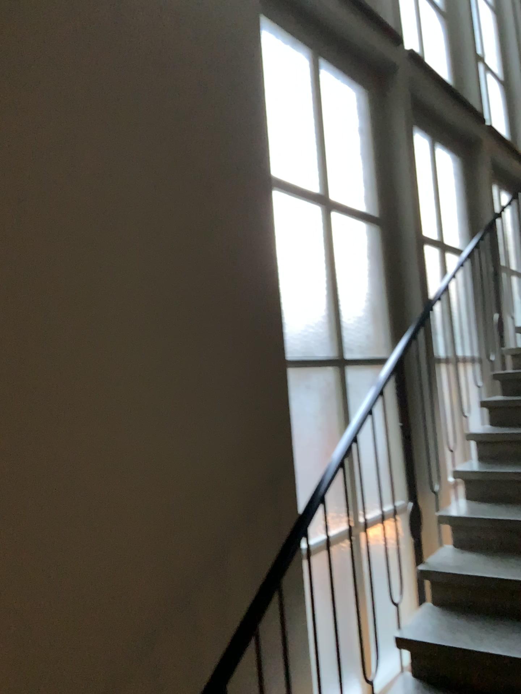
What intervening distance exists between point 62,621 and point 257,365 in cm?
107

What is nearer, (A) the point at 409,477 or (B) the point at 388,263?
(A) the point at 409,477

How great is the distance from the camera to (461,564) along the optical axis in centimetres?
249

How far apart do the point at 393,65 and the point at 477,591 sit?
3.13m

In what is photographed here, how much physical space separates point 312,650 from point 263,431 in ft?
2.43

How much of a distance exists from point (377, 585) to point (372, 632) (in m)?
0.23

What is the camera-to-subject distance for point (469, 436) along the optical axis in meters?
3.33

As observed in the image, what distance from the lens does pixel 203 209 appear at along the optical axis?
204 cm

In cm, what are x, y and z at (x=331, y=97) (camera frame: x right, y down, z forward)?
(42, -141, 340)

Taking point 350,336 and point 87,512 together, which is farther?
point 350,336

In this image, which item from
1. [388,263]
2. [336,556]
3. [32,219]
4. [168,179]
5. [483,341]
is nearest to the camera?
[32,219]

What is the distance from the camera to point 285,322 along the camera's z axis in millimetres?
2812

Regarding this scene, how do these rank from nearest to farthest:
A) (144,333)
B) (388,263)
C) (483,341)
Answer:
(144,333)
(388,263)
(483,341)

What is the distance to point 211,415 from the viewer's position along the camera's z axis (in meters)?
1.97

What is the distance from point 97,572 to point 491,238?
12.2 feet

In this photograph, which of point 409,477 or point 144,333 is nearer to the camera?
point 144,333

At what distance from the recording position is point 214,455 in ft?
6.41

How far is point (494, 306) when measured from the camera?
410 cm

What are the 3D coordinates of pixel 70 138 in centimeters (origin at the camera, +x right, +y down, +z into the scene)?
(-53, -56, 163)

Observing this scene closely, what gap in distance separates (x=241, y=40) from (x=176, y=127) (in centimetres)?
65

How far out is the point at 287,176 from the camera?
10.0 ft

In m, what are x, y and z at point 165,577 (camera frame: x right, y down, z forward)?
(-0.28, 0.70, 1.72)

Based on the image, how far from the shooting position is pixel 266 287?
7.49ft
